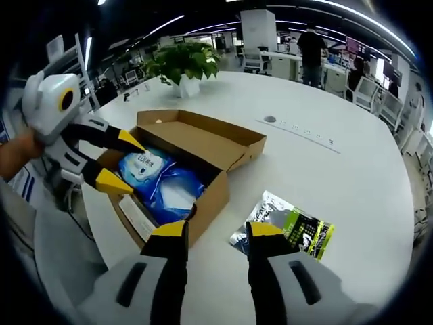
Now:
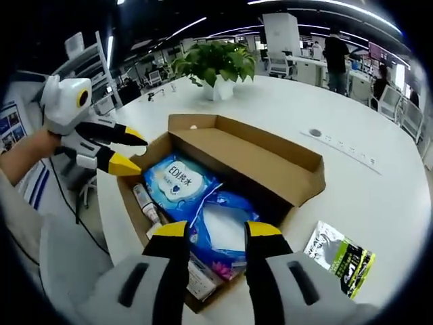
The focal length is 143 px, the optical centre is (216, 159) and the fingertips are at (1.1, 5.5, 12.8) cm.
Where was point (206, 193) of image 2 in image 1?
[163, 169]
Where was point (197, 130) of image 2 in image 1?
[161, 123]
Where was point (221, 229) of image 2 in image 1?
[171, 194]
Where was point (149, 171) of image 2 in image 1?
[123, 160]
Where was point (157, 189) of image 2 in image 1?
[129, 173]
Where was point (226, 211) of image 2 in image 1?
[176, 181]
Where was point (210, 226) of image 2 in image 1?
[163, 193]
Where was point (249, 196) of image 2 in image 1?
[193, 168]
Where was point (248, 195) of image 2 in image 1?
[193, 167]
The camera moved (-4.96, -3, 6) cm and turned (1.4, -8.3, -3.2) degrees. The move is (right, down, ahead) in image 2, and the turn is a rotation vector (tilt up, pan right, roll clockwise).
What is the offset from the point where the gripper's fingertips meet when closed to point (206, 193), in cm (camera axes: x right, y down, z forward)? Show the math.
In image 1: (163, 169)
Lens distortion: small
With the camera's turn undone = (163, 169) rotated by (-1.4, 8.3, 3.2) degrees = (185, 170)
Disparity in y = 170 − 193 = -23 px
Pixels from centre = 170 − 159 = 11 px
Depth = (focal length × move down − pixels from centre × move ahead) ÷ disparity = (143 × (-3) − 11 × 6) ÷ (-23) = (-429 − 66) ÷ (-23) = -495 ÷ (-23) = 21.5 cm
Right of the camera = (x − centre x) × depth ÷ focal length = (206 − 216) × 21.5 ÷ 143 = -1.5 cm
Down from the camera = (y − centre y) × depth ÷ focal length = (193 − 159) × 21.5 ÷ 143 = 5.1 cm
From the fingertips = (right, down, depth) − fingertips = (-1.5, 5.1, 21.5) − (1.1, 5.5, 12.8) = (-2.6, -0.4, 8.7) cm
Would the fingertips close on that exact spot? no
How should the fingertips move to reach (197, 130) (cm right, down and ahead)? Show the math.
In image 1: (161, 123)
Lens distortion: too large to triangulate
Estimated depth ≈ 35.2 cm
Right of the camera ≈ -5.0 cm
Down from the camera ≈ -7.4 cm
From the fingertips = (right, down, depth) − fingertips = (-5.0, -7.4, 35.2) − (1.1, 5.5, 12.8) = (-6.1, -12.9, 22.4) cm
Would the fingertips close on that exact spot? no
